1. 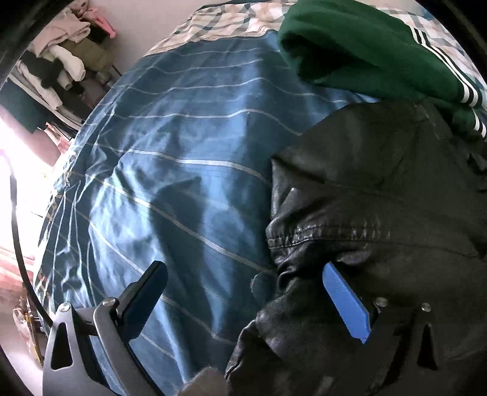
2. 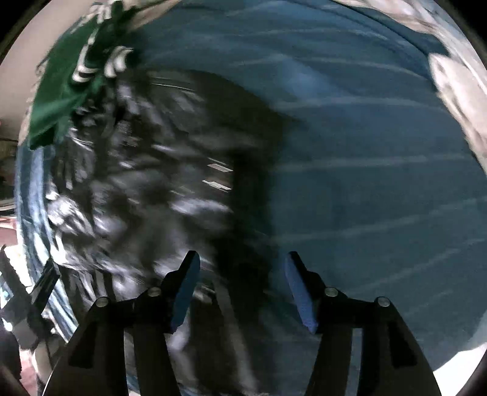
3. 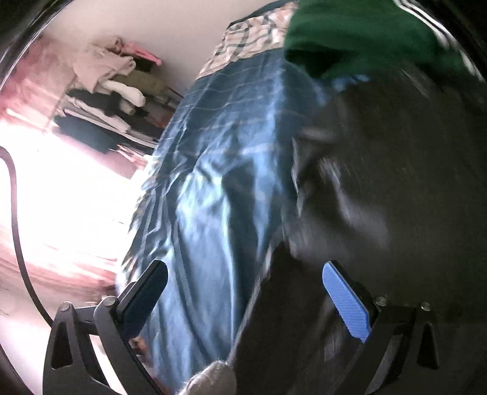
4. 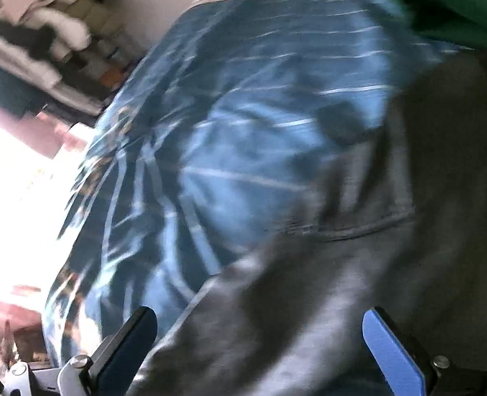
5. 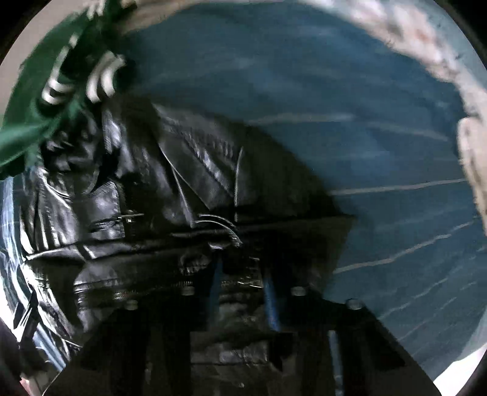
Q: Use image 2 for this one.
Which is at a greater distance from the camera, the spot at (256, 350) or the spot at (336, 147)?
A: The spot at (256, 350).
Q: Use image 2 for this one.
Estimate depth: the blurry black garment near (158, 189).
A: ~18.5 centimeters.
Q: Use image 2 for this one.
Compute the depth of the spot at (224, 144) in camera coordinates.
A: ~17.2 centimeters.
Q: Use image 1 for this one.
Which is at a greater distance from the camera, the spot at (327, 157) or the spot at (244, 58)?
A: The spot at (244, 58).
